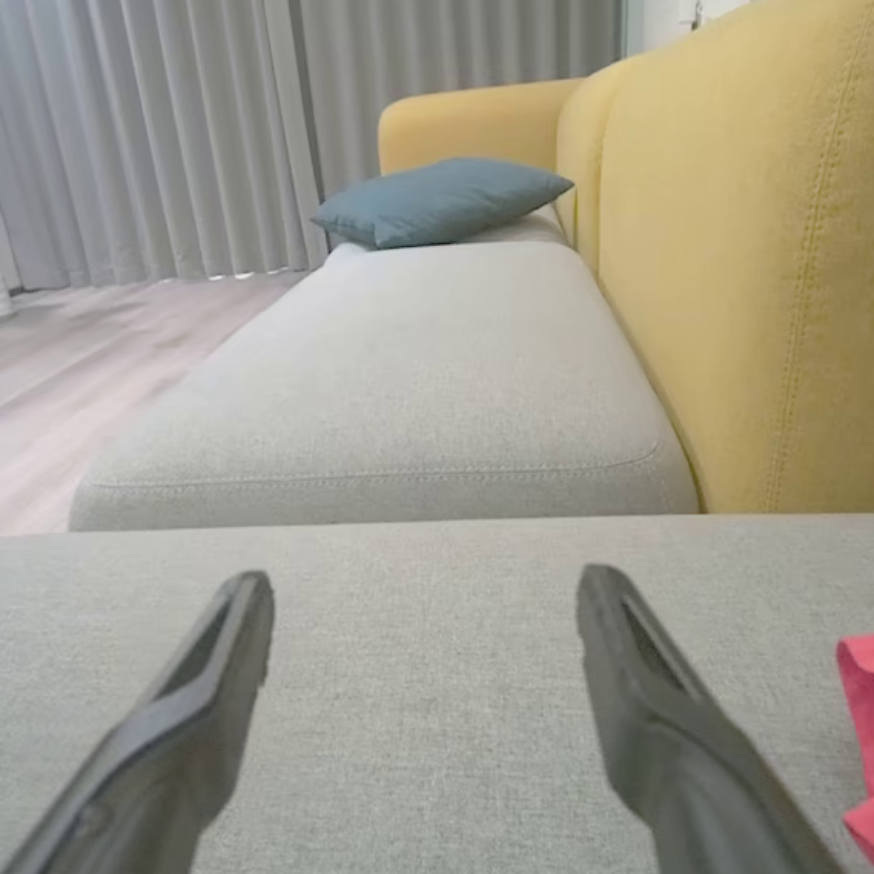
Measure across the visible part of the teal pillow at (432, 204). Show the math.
Physical size: about 53.4 cm
Endpoints: (329, 230), (555, 174)
Apparent size = sqrt((555 - 329)^2 + (230 - 174)^2) = 233 px
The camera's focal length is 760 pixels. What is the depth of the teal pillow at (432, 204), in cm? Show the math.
Distance = focal length * physical size / apparent size = 760 * 53.4 / 233 = 174.2 cm
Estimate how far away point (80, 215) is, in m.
3.81
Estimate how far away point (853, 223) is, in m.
0.46
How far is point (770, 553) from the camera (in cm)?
38.8
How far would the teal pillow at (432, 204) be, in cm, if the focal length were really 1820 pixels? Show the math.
Distance = focal length * physical size / apparent size = 1820 * 53.4 / 233 = 417.1 cm
